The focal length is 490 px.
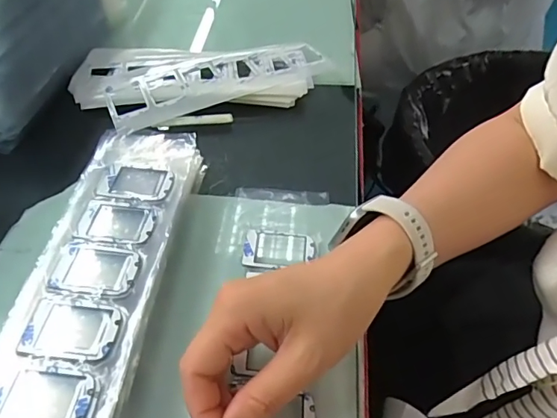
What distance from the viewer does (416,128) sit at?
0.81 meters

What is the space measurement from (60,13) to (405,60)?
79.8cm

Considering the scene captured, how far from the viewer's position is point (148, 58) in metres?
0.53

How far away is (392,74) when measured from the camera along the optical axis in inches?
44.21

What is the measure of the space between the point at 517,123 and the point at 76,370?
0.35m

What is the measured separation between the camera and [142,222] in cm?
32.6

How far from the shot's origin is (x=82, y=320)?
27.2cm

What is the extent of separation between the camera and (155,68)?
1.666 feet

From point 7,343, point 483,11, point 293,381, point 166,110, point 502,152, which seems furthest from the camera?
point 483,11

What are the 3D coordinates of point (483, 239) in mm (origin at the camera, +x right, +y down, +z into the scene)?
(144, 22, 364)

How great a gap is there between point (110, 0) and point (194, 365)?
0.54 m

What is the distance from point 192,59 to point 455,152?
0.30m

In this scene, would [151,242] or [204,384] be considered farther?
[151,242]

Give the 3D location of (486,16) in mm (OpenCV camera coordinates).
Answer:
(413, -385, 1032)

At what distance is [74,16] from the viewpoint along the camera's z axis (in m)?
0.55

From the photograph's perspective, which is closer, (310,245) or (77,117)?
(310,245)

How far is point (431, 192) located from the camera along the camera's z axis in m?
0.32

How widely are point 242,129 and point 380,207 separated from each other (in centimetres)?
21.6

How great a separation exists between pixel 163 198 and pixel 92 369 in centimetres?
13.0

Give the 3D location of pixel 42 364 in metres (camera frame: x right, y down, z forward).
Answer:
(-0.127, 0.084, 0.254)

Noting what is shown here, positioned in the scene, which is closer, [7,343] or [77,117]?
[7,343]

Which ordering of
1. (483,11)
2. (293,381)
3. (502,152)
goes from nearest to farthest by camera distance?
(293,381) → (502,152) → (483,11)

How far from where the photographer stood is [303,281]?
0.25 meters
